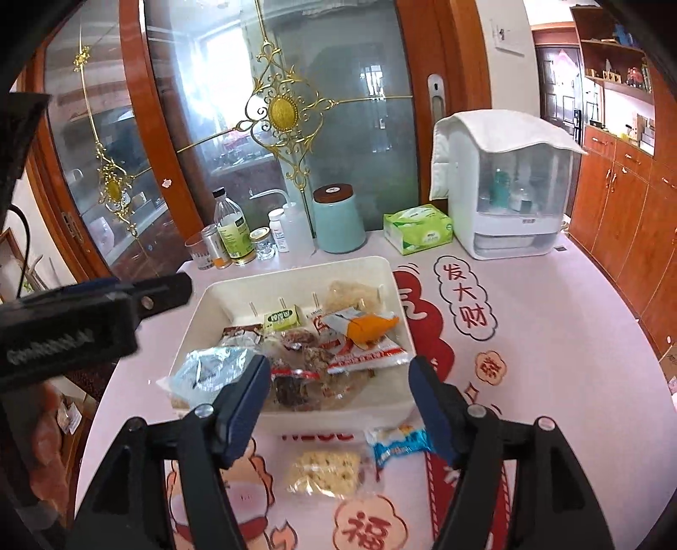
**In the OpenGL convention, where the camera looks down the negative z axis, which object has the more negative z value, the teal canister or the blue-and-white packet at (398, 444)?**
the teal canister

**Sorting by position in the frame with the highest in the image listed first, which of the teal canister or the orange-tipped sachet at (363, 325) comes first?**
the teal canister

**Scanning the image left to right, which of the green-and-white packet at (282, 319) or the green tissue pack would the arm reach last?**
the green tissue pack

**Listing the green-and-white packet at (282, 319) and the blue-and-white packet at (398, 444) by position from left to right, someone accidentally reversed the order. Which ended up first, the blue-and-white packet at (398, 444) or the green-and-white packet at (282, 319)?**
the blue-and-white packet

